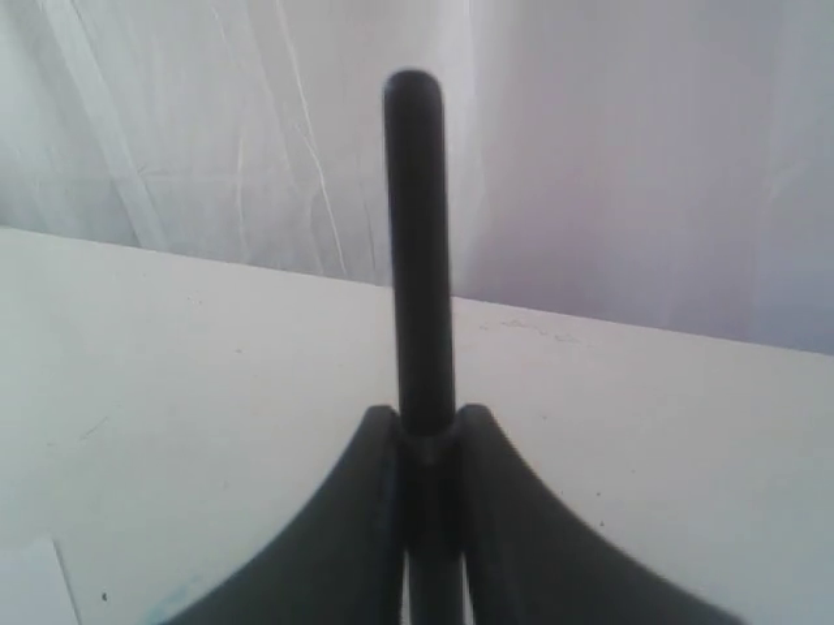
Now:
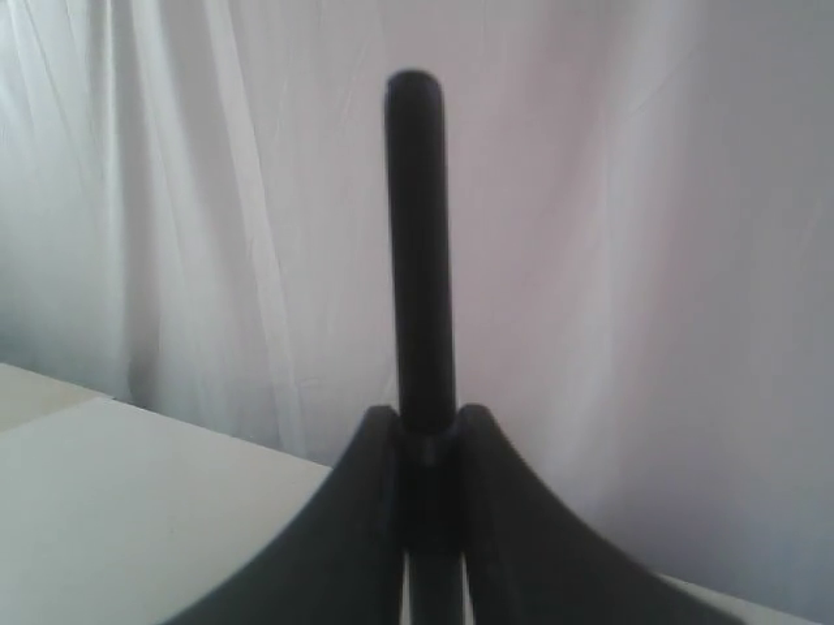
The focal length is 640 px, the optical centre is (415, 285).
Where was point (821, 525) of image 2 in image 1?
[688, 239]
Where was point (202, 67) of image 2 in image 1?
out of view
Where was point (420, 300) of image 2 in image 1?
moved
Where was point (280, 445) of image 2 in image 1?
[139, 242]
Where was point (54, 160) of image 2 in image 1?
out of view
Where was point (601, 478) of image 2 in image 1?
[472, 225]
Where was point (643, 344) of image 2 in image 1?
[508, 64]
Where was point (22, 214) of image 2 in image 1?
out of view
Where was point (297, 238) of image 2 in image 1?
out of view
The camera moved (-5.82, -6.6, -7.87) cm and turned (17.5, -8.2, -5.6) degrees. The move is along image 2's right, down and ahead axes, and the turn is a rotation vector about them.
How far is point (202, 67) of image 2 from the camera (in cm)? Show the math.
Same point in image 1: out of view, so can't triangulate
Depth ≈ 102.8 cm
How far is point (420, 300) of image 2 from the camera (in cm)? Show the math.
Same point in image 1: it moved, so can't triangulate
Depth ≈ 9.8 cm
